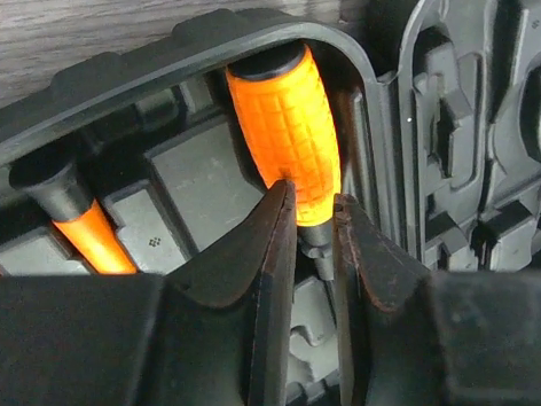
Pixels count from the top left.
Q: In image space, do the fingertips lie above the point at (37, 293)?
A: yes
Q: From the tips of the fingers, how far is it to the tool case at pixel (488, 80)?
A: 0.101 m
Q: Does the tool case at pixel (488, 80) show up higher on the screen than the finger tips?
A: yes
